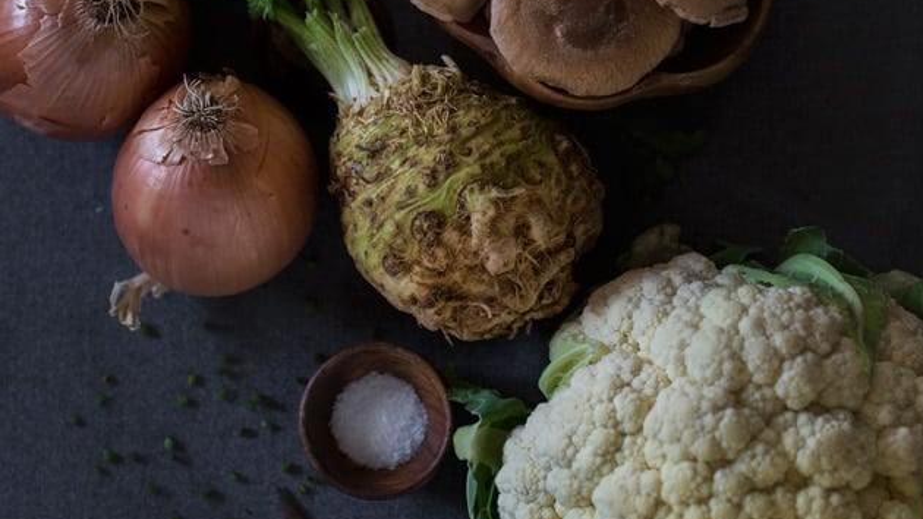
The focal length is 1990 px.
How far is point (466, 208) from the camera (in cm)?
74.3
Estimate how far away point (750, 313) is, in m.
0.732
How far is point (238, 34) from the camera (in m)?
0.837
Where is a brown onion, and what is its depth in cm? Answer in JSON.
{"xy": [213, 194], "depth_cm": 75.9}
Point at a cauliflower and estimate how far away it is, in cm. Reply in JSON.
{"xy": [752, 493], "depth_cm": 71.9}
